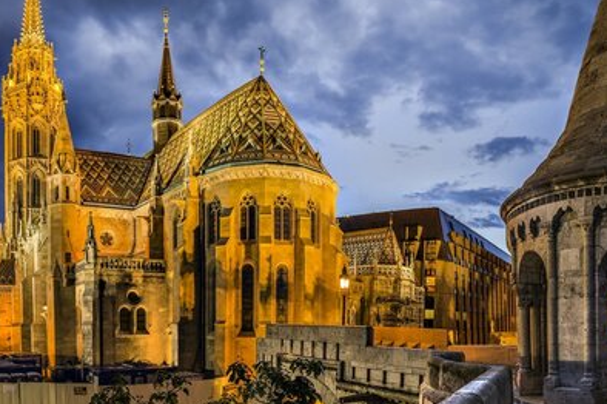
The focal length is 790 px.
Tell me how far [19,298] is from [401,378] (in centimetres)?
6418

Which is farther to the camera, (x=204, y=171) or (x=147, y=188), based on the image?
(x=147, y=188)

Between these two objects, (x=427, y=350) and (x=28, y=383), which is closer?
(x=427, y=350)

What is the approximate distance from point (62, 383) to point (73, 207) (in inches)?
723

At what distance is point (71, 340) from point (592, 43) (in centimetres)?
4657

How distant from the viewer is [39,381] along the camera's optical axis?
1690 inches

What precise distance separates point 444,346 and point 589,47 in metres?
16.7

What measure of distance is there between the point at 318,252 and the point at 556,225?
31652mm

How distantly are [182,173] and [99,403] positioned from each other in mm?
37602

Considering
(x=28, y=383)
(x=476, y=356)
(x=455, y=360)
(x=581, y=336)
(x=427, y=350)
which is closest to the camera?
(x=581, y=336)

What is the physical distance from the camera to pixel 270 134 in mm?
46119

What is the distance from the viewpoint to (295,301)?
143 feet

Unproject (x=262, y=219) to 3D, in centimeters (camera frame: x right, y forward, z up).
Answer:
(-224, 4376, -97)

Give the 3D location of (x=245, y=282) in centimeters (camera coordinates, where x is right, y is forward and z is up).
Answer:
(-317, 4400, -446)

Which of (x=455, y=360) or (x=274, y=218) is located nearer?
(x=455, y=360)

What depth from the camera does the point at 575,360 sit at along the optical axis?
13309mm

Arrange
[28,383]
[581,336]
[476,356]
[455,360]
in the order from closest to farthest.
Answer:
1. [581,336]
2. [455,360]
3. [476,356]
4. [28,383]

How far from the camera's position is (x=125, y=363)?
48.5 meters

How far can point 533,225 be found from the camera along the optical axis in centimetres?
1456

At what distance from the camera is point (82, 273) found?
5102cm

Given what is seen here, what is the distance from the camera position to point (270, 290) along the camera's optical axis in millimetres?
43395

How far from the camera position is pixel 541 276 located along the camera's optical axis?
52.9 feet

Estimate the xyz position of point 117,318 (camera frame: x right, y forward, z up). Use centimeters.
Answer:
(-1148, 4996, -720)
